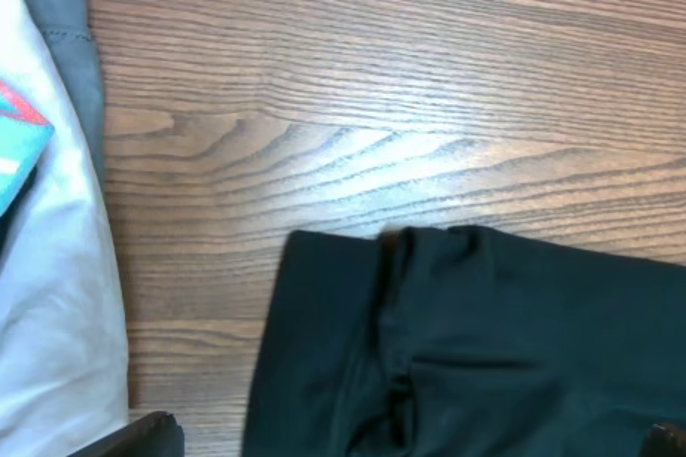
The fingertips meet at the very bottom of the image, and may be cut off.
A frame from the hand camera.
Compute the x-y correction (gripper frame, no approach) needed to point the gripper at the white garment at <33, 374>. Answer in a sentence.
Move 0.178 m left and 0.071 m down.
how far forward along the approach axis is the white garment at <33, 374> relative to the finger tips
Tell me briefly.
About 0.109 m.
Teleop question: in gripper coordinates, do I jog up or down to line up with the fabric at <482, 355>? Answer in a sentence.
You'd move down.
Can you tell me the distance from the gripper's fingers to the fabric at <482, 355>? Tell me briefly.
roughly 0.248 m
